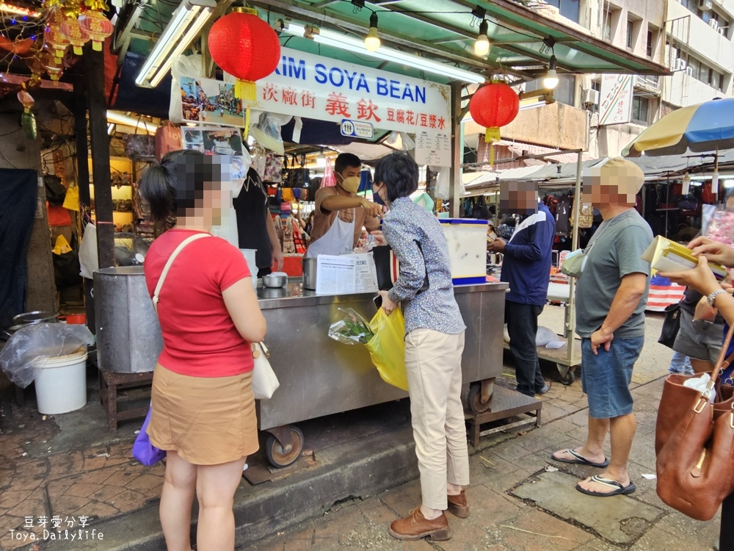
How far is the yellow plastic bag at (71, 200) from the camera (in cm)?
639.8
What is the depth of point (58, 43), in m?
3.68
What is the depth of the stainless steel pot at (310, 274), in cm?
345.5
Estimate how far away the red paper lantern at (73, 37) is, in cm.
343.2
